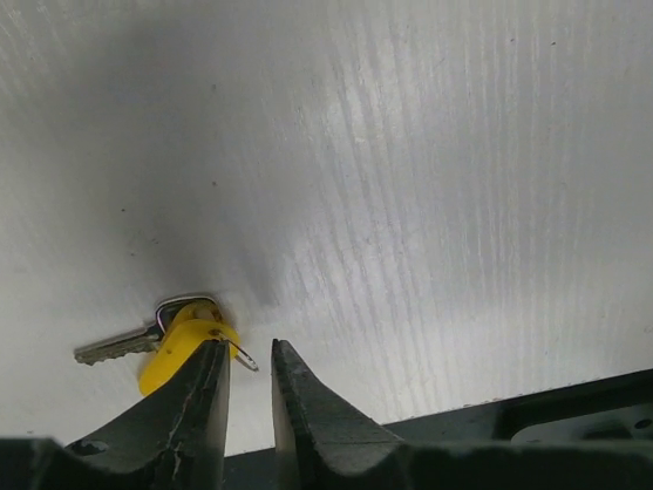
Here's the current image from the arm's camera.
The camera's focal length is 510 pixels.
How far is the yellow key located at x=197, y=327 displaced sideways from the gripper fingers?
Left by 1.5 cm.
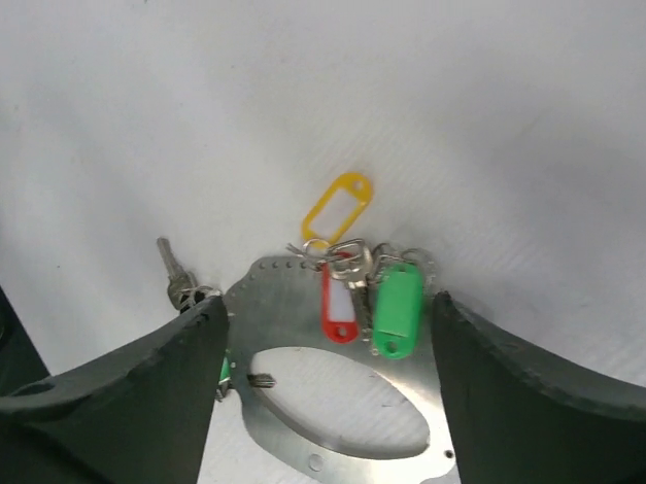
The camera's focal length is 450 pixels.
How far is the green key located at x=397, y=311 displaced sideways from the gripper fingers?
Right by 3.4 cm.
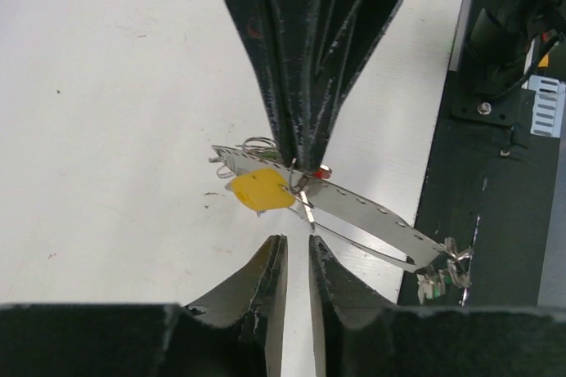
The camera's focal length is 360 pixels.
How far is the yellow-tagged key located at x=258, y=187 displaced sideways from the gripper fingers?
Left by 1.7 cm.
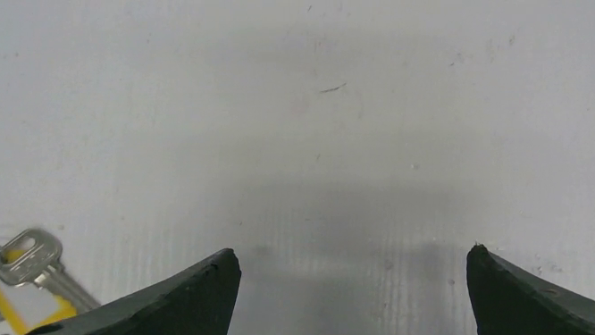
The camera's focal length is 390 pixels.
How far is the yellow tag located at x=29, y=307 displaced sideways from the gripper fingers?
Left by 14.7 cm.
